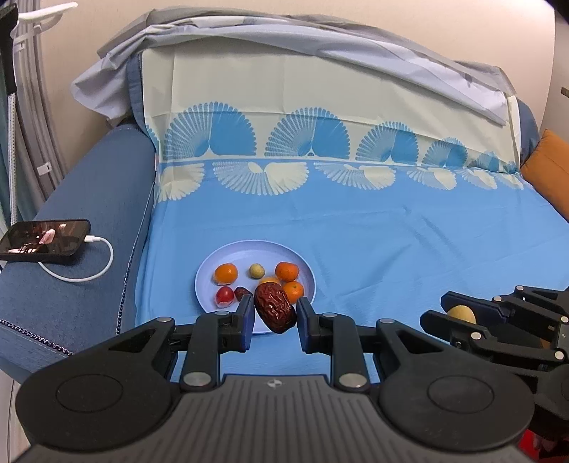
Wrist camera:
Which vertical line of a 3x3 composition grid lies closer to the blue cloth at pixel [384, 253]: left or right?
right

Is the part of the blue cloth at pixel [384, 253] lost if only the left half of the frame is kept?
yes

